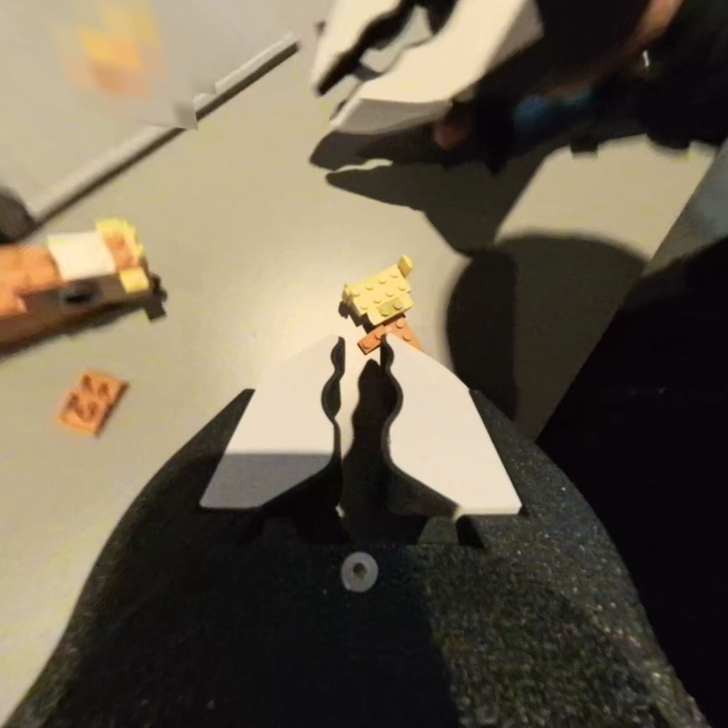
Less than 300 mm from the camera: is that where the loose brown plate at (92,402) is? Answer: yes
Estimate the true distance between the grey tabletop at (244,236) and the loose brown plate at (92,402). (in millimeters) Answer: Looks like 106 mm.
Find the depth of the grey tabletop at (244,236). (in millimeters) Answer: Estimated at 166 mm.
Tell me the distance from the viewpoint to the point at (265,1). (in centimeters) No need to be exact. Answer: Around 20 cm.
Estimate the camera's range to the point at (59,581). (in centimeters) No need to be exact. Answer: 12 cm, roughly.
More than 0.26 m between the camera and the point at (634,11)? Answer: no
